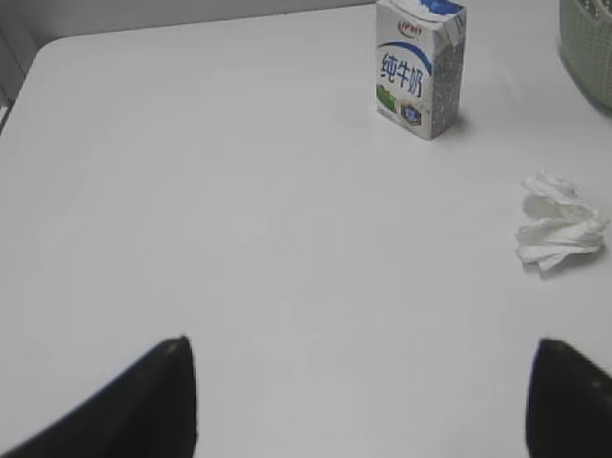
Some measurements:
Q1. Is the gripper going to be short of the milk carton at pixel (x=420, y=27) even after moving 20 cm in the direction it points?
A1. yep

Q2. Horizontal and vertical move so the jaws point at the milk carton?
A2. right by 4.8 cm; up by 3.8 cm

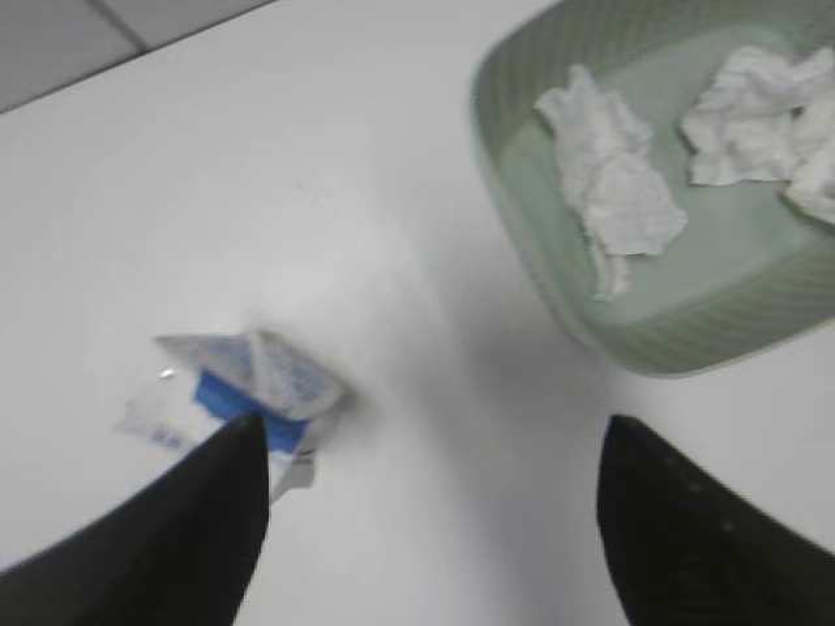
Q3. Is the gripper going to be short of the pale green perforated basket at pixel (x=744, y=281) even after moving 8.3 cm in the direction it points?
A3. yep

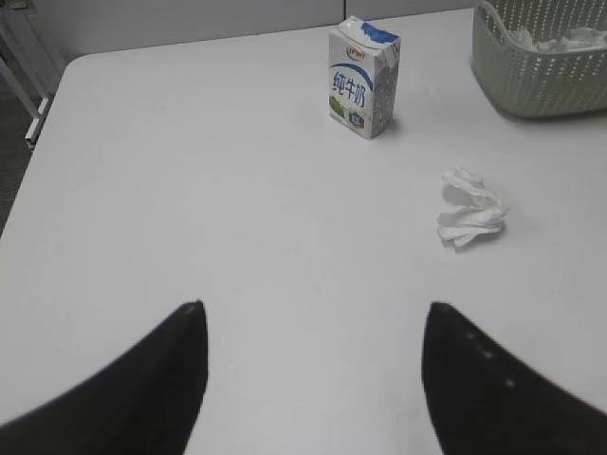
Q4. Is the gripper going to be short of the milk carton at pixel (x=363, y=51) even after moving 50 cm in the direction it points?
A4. nope

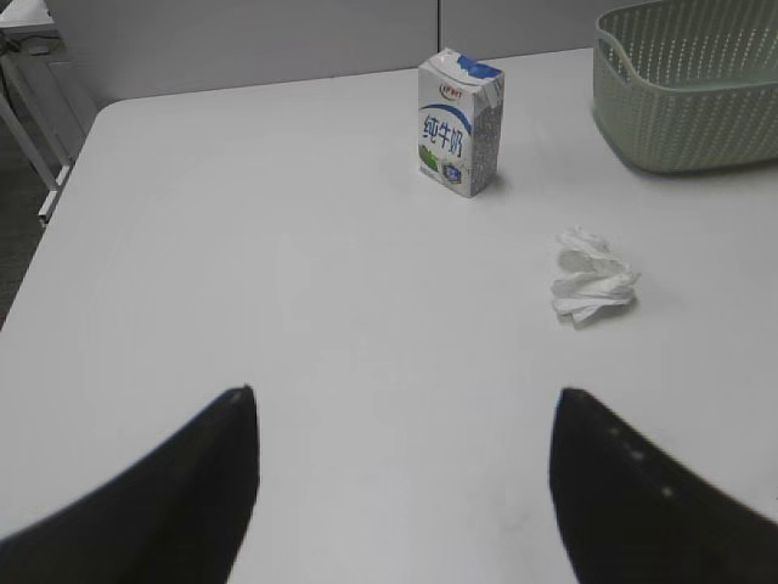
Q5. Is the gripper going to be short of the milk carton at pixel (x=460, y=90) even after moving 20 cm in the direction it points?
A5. yep

